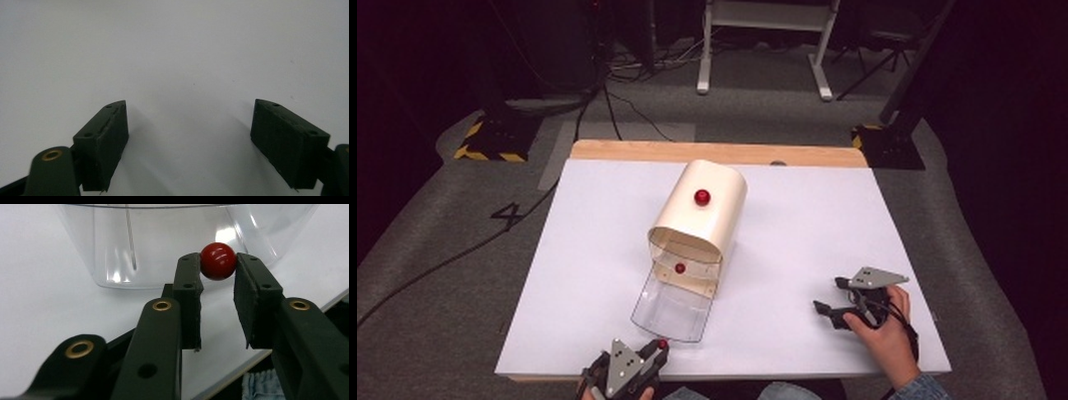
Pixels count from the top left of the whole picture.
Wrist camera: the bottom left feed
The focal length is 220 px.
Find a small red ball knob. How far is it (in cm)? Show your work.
Pixel: (217, 261)
Endpoints: (218, 242), (218, 280)
Size in the image = 280 − 242 = 38 px
Actual size ≈ 1.8 cm
Depth = focal length × actual size ÷ size in the image = 220 × 1.8 ÷ 38 = 10.4 cm
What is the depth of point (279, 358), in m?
0.08
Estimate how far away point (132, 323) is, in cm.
12.7
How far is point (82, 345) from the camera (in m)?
0.06
